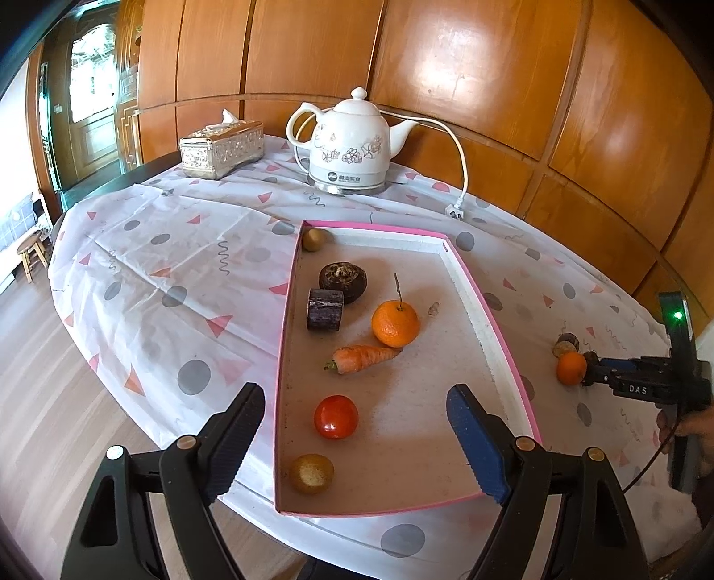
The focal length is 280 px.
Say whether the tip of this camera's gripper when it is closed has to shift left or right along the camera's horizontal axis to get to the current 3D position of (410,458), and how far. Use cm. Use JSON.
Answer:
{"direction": "right", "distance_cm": 3.9}

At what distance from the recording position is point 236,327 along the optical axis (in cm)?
23.0

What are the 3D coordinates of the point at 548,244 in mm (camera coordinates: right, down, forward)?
(398, -137, 452)

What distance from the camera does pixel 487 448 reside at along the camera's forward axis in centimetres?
7.1

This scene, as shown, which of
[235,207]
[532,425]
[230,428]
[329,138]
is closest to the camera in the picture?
[230,428]

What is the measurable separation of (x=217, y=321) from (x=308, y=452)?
0.143 metres

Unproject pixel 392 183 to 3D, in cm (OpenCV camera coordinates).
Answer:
(7.8, -26.8, 52.9)

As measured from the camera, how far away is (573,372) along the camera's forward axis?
8.83 inches

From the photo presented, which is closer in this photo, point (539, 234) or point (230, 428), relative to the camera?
point (230, 428)

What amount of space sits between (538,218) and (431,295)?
0.394 meters

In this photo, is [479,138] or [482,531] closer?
[482,531]

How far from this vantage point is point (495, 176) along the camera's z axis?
459 mm

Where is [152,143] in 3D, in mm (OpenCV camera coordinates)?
(-903, -748, 797)

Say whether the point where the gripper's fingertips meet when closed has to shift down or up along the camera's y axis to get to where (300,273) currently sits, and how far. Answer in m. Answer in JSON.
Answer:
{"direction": "up", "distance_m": 0.075}

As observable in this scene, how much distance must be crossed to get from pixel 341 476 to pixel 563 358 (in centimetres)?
26.7

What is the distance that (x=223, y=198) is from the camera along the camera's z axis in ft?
1.329

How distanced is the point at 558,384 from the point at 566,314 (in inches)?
6.43

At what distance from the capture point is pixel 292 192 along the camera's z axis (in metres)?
0.419

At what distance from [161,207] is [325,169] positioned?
307 mm

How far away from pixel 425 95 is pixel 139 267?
22.66 inches

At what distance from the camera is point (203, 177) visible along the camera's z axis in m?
0.467

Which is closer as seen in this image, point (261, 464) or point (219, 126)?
point (261, 464)

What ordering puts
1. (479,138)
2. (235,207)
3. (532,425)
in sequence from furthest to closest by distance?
1. (479,138)
2. (235,207)
3. (532,425)

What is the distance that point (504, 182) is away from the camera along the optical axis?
1.501ft

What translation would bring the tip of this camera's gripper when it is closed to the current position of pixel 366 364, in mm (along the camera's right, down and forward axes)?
(9, 6, 77)

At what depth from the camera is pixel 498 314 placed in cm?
29.6

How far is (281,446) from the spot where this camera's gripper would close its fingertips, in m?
0.080
